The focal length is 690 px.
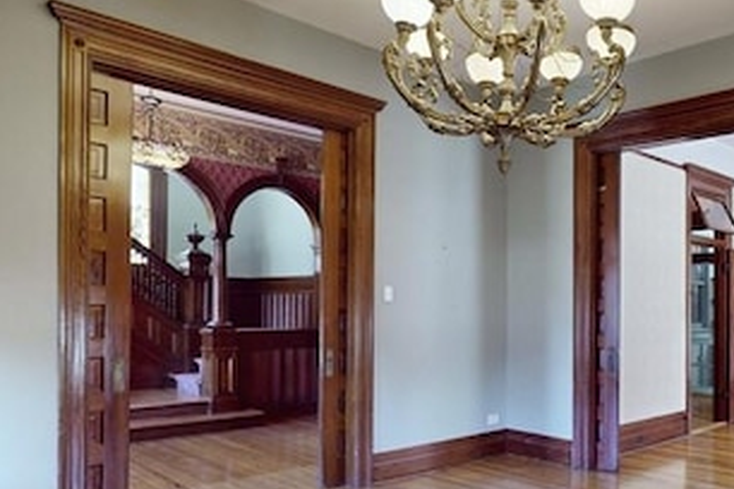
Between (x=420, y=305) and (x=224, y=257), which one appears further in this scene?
(x=224, y=257)

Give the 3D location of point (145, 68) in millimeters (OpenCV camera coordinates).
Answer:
(-1149, -945, 4131)

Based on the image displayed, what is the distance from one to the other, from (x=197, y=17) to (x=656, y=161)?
3.97 metres

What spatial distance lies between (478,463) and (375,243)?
1.94 metres

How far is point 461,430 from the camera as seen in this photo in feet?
17.7

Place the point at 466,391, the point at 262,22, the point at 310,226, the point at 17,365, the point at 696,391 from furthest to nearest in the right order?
the point at 310,226 > the point at 696,391 > the point at 466,391 > the point at 262,22 > the point at 17,365

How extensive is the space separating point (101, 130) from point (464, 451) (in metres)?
3.35

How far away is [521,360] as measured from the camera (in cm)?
556

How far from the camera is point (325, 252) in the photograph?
4.99m

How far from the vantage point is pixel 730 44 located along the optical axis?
14.1 ft

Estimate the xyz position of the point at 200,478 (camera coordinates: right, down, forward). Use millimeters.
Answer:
(-1149, 1698, 5238)

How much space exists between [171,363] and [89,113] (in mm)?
5847

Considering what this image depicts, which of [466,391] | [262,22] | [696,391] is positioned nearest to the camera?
[262,22]

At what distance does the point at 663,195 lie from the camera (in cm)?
604

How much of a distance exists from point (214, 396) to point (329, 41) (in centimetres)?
419

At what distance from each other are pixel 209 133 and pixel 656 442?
17.7 feet

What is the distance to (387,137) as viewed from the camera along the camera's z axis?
512 centimetres

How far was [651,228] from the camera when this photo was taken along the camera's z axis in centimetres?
588

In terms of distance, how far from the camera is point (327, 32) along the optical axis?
4.88 meters

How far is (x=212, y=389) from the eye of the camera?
24.9 ft

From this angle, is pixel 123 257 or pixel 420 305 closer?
pixel 123 257

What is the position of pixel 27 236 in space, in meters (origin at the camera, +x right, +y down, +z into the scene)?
(-1.58, -0.03, 3.75)
